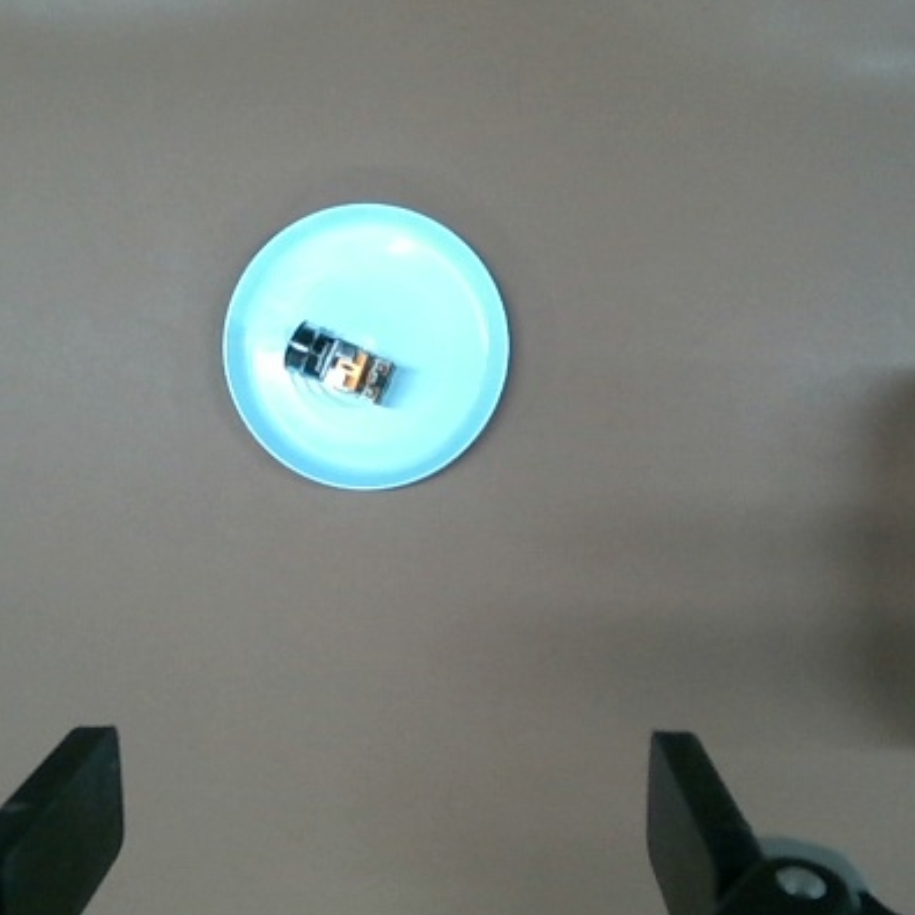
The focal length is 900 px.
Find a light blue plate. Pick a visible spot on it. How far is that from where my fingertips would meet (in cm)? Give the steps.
Where the fingertips would meet: at (384, 780), depth ≈ 16.4 cm
Light blue plate: at (374, 274), depth ≈ 59.3 cm
Ahead = object depth − fingertip depth = 59.3 − 16.4 = 42.9 cm
Right of the fingertips ≈ -3.3 cm
Down from the fingertips ≈ -17.2 cm
Straight-line distance = √(ahead² + right² + down²) = √(42.9² + (-3.3)² + (-17.2)²) = 46.3 cm
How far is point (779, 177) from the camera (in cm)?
59.8
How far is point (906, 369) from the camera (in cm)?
59.9
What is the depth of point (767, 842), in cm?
60.2
